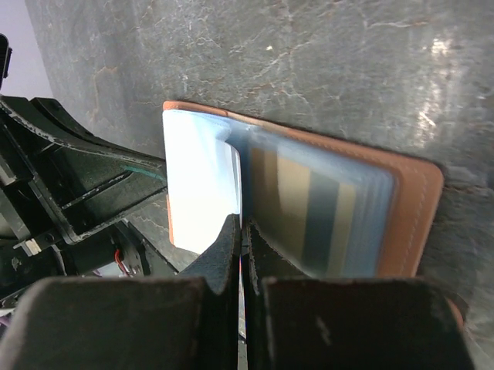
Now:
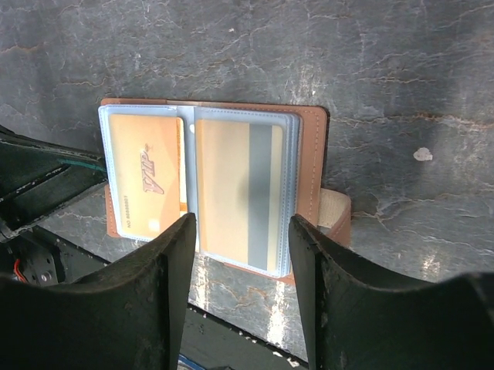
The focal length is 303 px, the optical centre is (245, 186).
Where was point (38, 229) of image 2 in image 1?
[131, 226]
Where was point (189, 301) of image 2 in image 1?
[241, 333]
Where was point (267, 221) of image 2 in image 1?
hidden
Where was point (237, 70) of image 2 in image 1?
[277, 99]
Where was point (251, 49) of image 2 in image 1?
[292, 73]
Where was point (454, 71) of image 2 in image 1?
out of view
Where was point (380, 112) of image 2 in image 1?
[481, 178]
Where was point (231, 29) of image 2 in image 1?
[269, 47]
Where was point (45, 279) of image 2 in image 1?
[134, 272]
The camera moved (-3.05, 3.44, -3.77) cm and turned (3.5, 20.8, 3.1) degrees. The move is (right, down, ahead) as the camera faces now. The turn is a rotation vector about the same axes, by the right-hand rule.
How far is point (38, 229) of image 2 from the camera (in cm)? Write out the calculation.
Same point in image 1: (131, 226)
Lens distortion: small
With the camera's turn undone = (131, 226) rotated by (-3.5, -20.8, -3.1) degrees = (-21, 269)
Disparity in x = -21 − 38 = -59 px
Pixels from centre = -21 − 245 = -266 px
Depth = (focal length × move right − pixels from centre × move ahead) ÷ disparity = (303 × (-3.05) − (-266) × (-3.77)) ÷ (-59) = (-924.15 − 1002.82) ÷ (-59) = -1926.97 ÷ (-59) = 32.7 cm
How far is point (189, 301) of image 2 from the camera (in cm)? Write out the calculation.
Same point in image 1: (241, 333)
Lens distortion: small
With the camera's turn undone = (241, 333) rotated by (-3.5, -20.8, -3.1) degrees = (133, 372)
Disparity in y = 372 − 301 = 71 px
Pixels from centre = 372 − 186 = 186 px
Depth = (focal length × move down − pixels from centre × move ahead) ÷ disparity = (303 × 3.44 − 186 × (-3.77)) ÷ 71 = (1042.32 − (-701.22)) ÷ 71 = 1743.54 ÷ 71 = 24.6 cm
